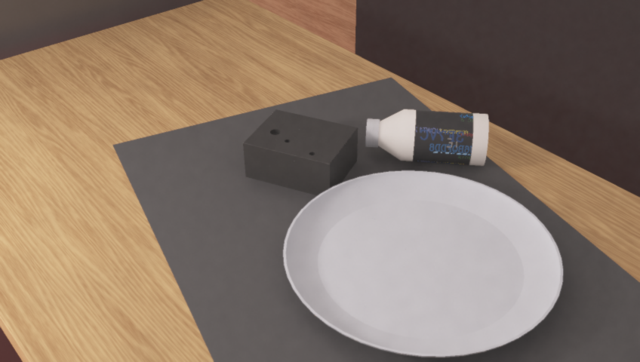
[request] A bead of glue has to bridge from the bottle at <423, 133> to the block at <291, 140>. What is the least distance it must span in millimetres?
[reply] 8 millimetres
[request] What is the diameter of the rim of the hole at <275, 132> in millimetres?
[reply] 11 millimetres
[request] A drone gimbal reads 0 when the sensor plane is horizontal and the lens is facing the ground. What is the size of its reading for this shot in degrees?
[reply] 54°
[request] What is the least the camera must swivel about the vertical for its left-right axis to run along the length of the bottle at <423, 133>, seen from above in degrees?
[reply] 7°
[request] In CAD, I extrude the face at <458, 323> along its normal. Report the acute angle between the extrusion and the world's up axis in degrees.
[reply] 0°
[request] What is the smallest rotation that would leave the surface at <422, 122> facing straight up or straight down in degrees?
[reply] 27°
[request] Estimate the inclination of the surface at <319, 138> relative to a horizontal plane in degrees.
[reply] 0°
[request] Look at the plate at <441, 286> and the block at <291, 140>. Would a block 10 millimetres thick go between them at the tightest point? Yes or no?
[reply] no
